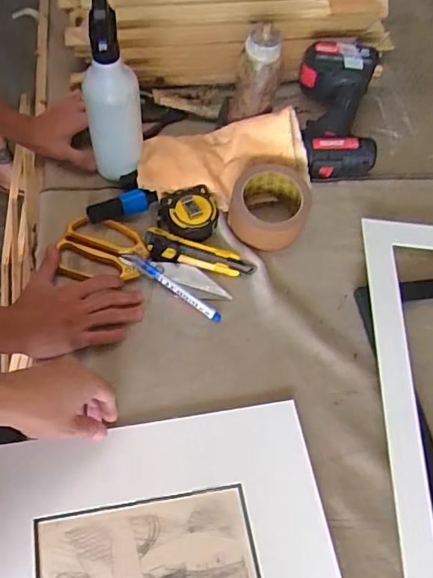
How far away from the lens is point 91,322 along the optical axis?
59.2 centimetres

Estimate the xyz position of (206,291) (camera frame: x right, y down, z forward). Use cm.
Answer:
(-1.4, 0.4, 66.1)

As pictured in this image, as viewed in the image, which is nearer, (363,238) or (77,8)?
(363,238)

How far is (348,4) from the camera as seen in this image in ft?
2.91

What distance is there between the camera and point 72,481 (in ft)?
1.75

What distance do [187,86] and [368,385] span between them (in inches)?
21.11

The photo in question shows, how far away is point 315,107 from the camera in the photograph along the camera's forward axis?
841 mm

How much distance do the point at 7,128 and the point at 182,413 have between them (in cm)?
45.0

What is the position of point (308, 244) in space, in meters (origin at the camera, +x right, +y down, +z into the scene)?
(0.122, -0.059, 0.711)

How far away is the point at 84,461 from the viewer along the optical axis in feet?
1.77

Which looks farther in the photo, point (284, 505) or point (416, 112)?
point (416, 112)

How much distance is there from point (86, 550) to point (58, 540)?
29 mm

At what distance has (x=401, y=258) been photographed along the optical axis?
699mm

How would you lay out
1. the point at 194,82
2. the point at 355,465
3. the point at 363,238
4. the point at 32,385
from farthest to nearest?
the point at 194,82
the point at 363,238
the point at 355,465
the point at 32,385

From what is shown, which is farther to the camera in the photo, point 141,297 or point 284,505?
point 141,297

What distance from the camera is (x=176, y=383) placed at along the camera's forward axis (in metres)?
0.59

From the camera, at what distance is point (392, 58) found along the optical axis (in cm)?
94.6

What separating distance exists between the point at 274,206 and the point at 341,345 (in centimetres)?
22.6

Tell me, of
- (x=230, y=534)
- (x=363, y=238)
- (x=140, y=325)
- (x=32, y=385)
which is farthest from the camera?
(x=363, y=238)

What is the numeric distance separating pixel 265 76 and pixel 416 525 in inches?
21.68

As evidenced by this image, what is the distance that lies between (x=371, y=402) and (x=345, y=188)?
1.052ft

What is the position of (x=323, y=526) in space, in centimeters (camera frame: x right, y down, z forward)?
(11.1, 24.5, 52.5)

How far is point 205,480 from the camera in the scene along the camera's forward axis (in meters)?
0.55
